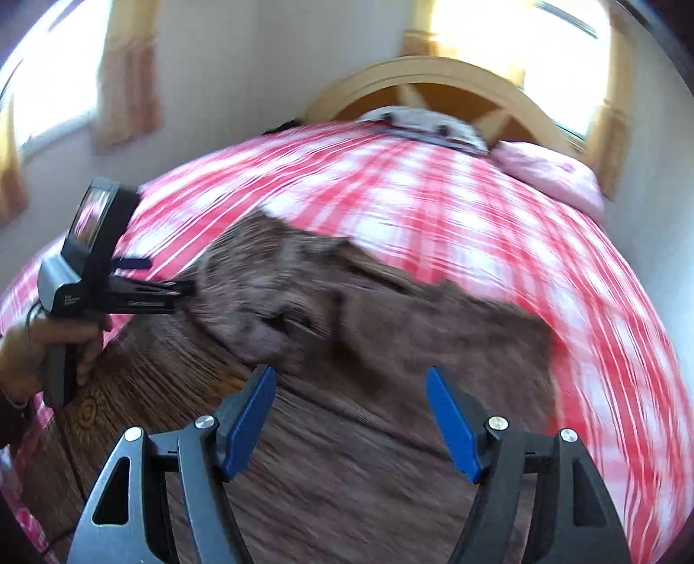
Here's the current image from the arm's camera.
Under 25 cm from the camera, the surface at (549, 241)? Nope.
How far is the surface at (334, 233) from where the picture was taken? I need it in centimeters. 35.7
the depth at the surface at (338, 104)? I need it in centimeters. 139.3
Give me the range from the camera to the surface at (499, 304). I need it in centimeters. 24.8
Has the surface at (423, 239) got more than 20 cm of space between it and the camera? Yep.
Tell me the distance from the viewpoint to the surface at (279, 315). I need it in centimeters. 22.4
